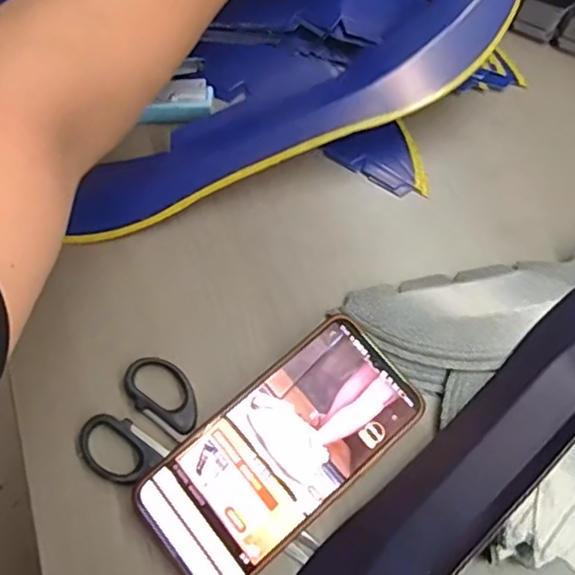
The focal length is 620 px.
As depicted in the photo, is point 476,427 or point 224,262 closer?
point 476,427

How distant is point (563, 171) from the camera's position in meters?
0.428

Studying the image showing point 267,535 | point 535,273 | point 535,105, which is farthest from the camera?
point 535,105

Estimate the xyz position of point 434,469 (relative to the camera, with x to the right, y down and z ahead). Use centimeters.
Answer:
(7.8, 9.7, 35.2)

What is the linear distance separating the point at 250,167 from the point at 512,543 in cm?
25.7

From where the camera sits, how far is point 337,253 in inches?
16.25

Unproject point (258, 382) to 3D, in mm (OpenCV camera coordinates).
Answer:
(-18, 55, 367)

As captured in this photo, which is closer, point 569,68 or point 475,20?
point 475,20

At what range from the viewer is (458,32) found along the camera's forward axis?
40.3 centimetres

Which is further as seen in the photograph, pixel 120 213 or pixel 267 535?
pixel 120 213

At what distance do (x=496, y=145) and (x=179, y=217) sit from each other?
22.7cm

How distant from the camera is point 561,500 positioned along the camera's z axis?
339 millimetres

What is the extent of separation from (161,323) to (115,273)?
0.046 meters

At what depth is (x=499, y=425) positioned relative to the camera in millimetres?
350

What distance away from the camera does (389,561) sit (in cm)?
33.6

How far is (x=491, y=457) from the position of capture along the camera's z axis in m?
0.345

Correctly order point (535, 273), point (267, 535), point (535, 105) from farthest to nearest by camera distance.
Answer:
point (535, 105)
point (535, 273)
point (267, 535)

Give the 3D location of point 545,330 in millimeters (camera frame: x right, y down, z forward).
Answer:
(147, 23, 373)

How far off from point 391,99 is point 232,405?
22.1 cm

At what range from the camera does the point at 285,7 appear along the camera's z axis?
46.1cm

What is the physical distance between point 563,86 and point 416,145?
0.395ft

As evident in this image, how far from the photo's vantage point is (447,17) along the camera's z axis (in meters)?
0.408

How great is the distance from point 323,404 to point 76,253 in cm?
18.7
